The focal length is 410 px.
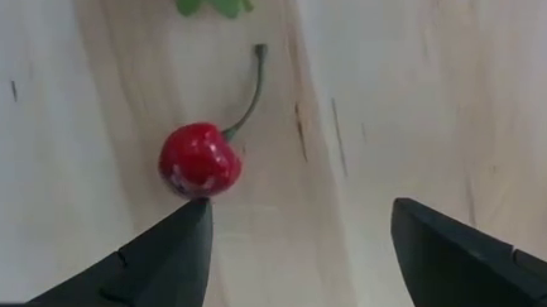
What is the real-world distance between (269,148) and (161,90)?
0.04 metres

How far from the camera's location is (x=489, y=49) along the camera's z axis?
147 millimetres

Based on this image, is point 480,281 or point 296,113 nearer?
point 480,281

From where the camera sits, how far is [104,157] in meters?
0.15

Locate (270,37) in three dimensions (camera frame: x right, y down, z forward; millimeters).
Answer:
(-1, -42, 147)

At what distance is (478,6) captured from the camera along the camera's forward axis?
145 millimetres

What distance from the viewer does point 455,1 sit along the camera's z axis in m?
0.14

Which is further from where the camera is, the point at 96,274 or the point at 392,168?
the point at 392,168

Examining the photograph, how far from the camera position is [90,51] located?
144mm

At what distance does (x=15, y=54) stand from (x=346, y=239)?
138 millimetres

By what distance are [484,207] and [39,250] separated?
0.550 feet

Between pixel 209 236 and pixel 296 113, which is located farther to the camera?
pixel 296 113

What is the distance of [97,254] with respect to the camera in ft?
0.51

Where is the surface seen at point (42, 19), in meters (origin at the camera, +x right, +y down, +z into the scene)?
(-0.081, -0.047, 0.142)

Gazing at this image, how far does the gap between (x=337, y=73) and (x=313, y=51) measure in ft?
0.04

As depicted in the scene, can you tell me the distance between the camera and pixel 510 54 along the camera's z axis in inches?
5.78

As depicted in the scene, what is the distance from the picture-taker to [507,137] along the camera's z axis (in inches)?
5.93

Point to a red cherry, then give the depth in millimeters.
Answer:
[200,159], 132 millimeters
